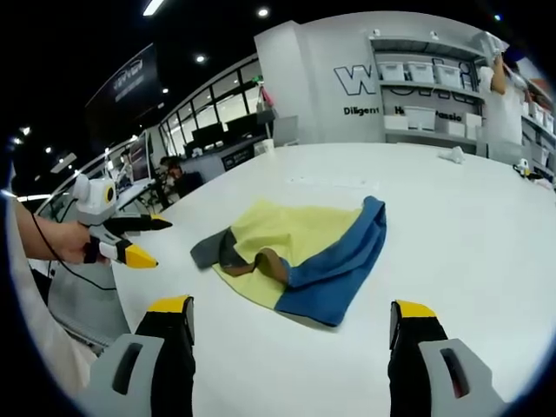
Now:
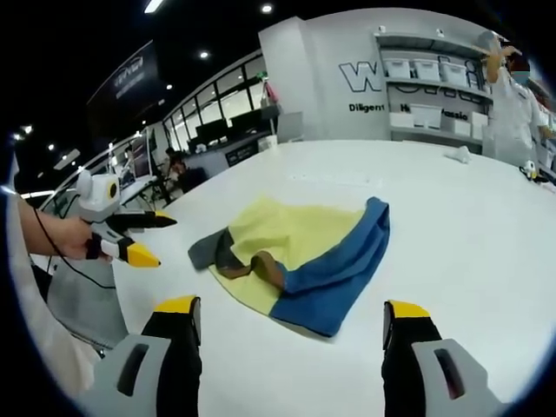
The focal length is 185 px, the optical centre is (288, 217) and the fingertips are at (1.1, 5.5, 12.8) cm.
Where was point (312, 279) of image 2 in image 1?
[315, 273]
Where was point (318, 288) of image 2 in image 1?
[320, 282]
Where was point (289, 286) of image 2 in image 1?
[293, 280]
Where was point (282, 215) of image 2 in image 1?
[282, 215]
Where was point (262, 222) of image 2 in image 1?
[263, 222]
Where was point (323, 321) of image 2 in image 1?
[326, 312]
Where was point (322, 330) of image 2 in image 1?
[327, 320]
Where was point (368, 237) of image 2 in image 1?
[366, 233]
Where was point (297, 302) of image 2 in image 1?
[301, 295]
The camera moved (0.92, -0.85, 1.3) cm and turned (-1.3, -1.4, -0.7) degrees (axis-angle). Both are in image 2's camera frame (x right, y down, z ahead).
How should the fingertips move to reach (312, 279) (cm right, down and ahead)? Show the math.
Match in image 1: (315, 273)
Lens distortion: small
Corrected for the turn = (315, 273) rotated by (1.3, 1.4, 0.7) degrees = (319, 269)
Disparity in y = 269 − 279 = -10 px
Pixels from centre = 269 − 217 = 52 px
Depth = (focal length × move down − pixels from centre × move ahead) ÷ disparity = (185 × (-0.85) − 52 × 1.3) ÷ (-10) = (-157.25 − 67.6) ÷ (-10) = -224.85 ÷ (-10) = 22.5 cm
Right of the camera ≈ 3.1 cm
Down from the camera ≈ 7.9 cm
Offset = (right, down, depth) − fingertips = (3.1, 7.9, 22.5) − (1.1, 5.5, 12.8) = (2.0, 2.4, 9.7) cm
Between the fingers? no
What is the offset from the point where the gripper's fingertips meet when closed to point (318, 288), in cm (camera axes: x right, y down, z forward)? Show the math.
Match in image 1: (320, 282)
Lens distortion: too large to triangulate
Depth by eye ≈ 21.0 cm
Right of the camera ≈ 3.6 cm
Down from the camera ≈ 8.7 cm
Offset = (right, down, depth) − fingertips = (3.6, 8.7, 21.0) − (1.1, 5.5, 12.8) = (2.5, 3.2, 8.2) cm
Between the fingers? no
